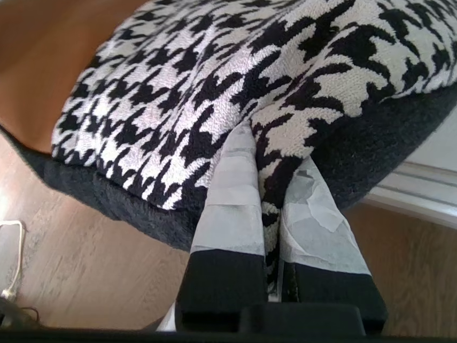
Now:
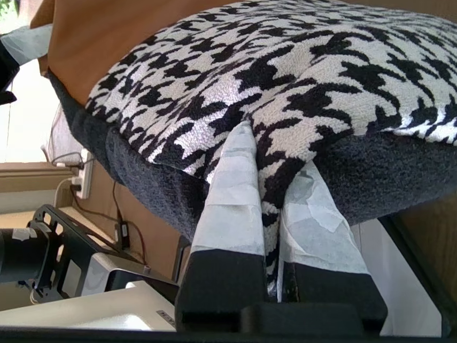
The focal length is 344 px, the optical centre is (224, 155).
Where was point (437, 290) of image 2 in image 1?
out of view
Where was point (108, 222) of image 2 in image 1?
out of view
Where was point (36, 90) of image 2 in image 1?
out of view
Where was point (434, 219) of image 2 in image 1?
out of view
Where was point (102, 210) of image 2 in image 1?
out of view
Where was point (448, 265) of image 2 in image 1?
out of view
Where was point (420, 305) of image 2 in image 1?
out of view
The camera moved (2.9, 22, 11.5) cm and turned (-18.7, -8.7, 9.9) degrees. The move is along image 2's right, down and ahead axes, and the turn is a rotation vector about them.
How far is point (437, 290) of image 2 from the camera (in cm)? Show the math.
In image 1: out of view, so can't triangulate
Depth ≈ 45.7 cm
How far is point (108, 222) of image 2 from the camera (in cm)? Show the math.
In image 1: out of view, so can't triangulate
Depth ≈ 151.0 cm
